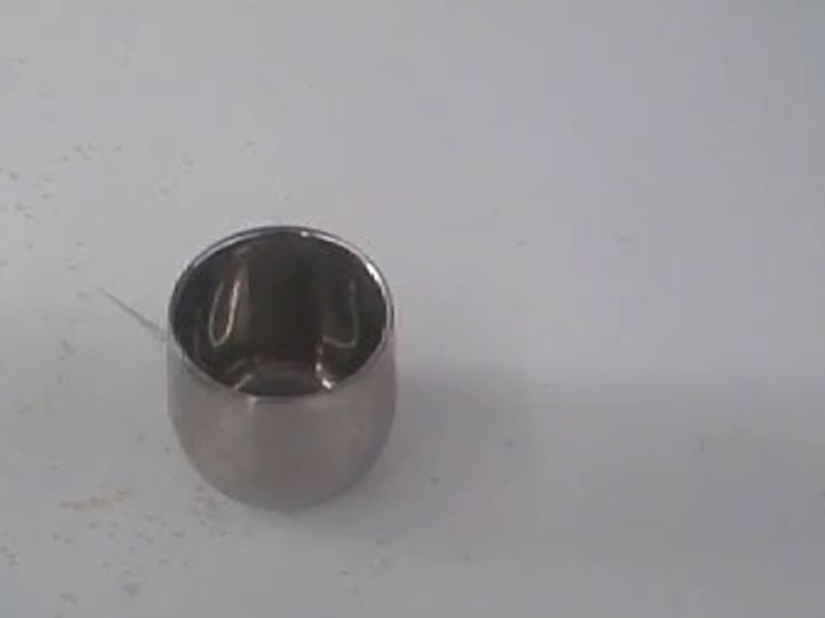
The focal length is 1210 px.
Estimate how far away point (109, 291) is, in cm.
46.9
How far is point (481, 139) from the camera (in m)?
0.504
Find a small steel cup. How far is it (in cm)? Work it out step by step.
Pixel: (281, 311)
Opposite edges: (281, 227), (281, 508)
Apparent span = 508 − 227 = 281 px
True span ≈ 9.0 cm
Distance = focal length × true span ÷ apparent span = 1210 × 9.0 ÷ 281 = 38.8 cm
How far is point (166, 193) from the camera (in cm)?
49.4
